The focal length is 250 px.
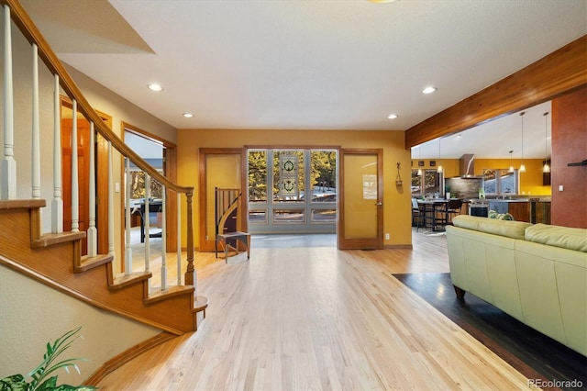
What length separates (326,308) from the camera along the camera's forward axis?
98.5 inches

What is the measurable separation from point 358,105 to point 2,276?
3.65m

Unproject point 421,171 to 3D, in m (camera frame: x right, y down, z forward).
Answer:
(5.07, -0.96, 10.03)

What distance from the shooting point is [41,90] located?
215 cm

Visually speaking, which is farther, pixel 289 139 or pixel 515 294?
pixel 289 139

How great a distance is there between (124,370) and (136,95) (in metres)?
3.01

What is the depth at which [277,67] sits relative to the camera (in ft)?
8.06

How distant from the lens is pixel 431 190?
10.1 m

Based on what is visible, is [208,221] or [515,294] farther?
[208,221]

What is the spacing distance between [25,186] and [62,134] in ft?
3.97

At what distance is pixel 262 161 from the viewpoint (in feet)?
25.1

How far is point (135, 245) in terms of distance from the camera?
549cm

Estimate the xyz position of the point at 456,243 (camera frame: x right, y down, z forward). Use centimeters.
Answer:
(171, 51, 267)

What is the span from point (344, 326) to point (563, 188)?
510cm

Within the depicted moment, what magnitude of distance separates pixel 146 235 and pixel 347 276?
8.21ft

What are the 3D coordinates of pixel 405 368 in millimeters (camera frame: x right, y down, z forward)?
(734, 1130, 1654)

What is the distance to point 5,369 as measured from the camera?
1.10 meters

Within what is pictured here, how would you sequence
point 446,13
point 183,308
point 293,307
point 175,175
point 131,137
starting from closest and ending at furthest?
point 446,13
point 183,308
point 293,307
point 175,175
point 131,137

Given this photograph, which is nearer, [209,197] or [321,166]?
[209,197]

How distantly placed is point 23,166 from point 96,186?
1035 millimetres

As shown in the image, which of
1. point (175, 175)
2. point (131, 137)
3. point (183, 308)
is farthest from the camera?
point (131, 137)

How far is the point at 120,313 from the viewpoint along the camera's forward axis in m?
1.69

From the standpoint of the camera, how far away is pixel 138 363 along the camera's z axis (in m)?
1.74
